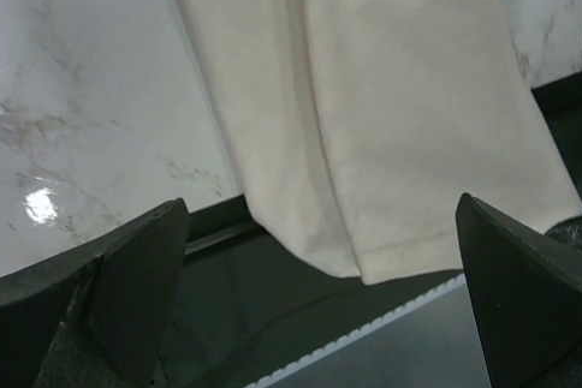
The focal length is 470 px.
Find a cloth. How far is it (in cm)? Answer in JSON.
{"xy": [372, 97], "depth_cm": 26.4}
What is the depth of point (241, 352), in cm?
31.9
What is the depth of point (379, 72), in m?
0.264
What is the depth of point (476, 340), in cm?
46.2
